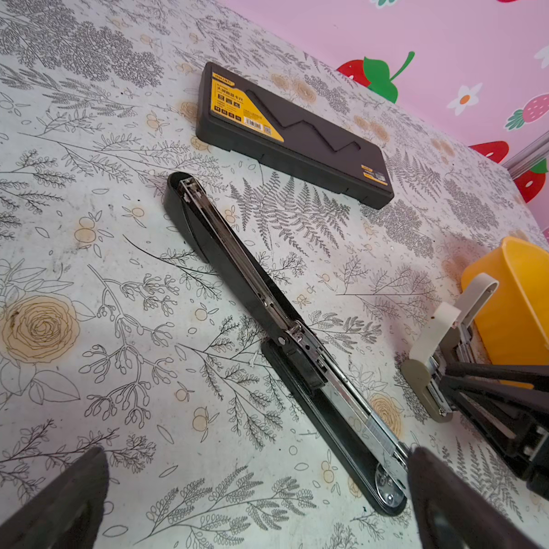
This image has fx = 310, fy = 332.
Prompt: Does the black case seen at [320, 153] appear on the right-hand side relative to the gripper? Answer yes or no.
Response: yes

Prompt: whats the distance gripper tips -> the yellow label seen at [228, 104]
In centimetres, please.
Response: Around 30.7 cm, I'd say.

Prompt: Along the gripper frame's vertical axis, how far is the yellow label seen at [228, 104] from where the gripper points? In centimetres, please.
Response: You'd move 10.3 cm up.

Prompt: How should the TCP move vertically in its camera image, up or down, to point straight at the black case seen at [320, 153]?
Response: Direction: up.

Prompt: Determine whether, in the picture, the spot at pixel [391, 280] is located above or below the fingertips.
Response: In the picture, the spot at pixel [391, 280] is above the fingertips.

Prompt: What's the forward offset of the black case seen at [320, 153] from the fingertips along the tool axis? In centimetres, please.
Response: I'd say 31.2 cm.

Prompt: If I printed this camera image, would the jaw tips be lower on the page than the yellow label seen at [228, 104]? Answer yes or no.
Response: Yes.

